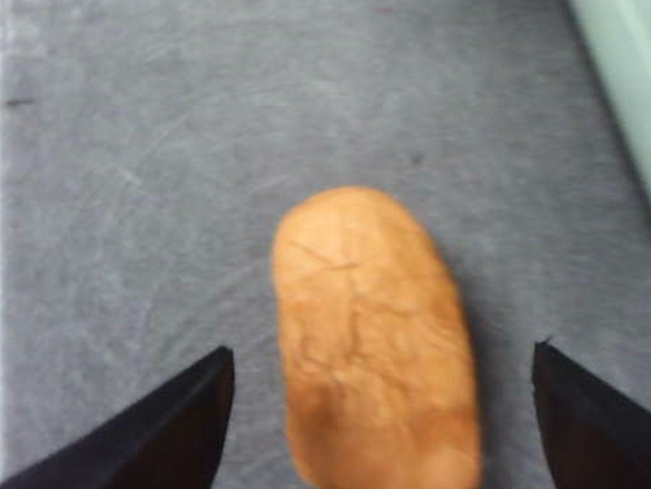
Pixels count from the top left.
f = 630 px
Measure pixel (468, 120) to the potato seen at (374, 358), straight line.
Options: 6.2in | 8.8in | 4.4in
4.4in
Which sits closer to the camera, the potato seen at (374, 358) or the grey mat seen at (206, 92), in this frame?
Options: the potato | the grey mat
the potato
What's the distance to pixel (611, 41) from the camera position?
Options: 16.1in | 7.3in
7.3in
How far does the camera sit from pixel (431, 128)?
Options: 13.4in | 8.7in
8.7in
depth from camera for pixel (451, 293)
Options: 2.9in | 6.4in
6.4in
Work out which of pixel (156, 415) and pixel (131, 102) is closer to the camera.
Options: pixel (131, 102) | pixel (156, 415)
pixel (156, 415)
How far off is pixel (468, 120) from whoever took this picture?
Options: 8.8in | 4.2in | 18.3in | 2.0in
8.8in
